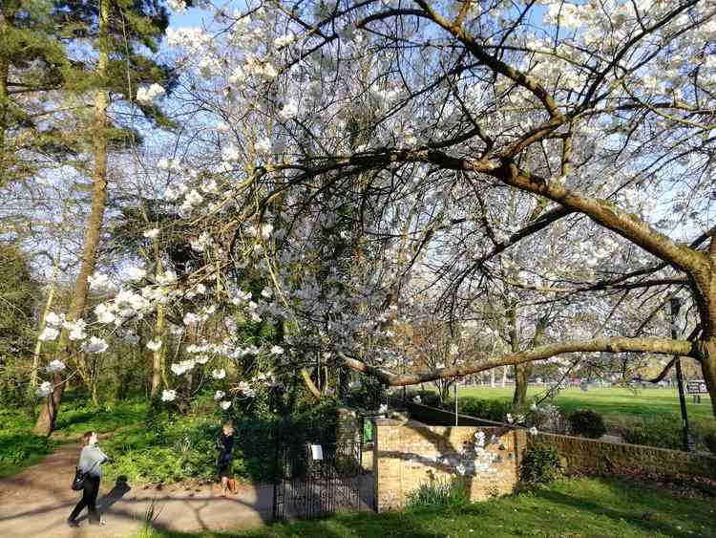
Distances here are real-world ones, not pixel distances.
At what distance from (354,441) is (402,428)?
1.15 m

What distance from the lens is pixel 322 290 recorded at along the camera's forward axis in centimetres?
696

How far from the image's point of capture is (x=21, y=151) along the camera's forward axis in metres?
11.3

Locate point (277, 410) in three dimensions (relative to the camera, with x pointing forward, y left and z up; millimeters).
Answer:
(12234, 2099, -3677)

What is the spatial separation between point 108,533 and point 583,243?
8221 millimetres

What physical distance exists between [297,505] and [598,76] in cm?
747

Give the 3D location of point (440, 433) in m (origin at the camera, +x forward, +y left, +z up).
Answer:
(8.62, -1.51, -3.01)

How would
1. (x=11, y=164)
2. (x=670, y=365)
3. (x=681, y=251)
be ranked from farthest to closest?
1. (x=11, y=164)
2. (x=670, y=365)
3. (x=681, y=251)

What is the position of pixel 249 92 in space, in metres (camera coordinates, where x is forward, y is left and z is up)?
(4.10, 0.95, 1.54)

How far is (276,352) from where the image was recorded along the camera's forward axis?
6.35 m

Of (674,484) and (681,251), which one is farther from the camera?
(674,484)

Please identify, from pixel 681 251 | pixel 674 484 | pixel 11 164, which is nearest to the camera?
pixel 681 251

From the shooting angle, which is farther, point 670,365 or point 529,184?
point 670,365

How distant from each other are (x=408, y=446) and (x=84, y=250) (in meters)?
10.2

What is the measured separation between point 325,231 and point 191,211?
1687 millimetres

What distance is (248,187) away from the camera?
323 cm

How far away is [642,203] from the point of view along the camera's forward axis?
6.06m

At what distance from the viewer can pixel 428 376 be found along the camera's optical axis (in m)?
3.72

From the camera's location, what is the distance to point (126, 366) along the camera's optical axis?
22531 mm

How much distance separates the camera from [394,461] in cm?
827

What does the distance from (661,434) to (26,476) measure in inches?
554

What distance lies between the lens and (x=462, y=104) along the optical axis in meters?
2.75

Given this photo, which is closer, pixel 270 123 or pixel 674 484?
pixel 270 123
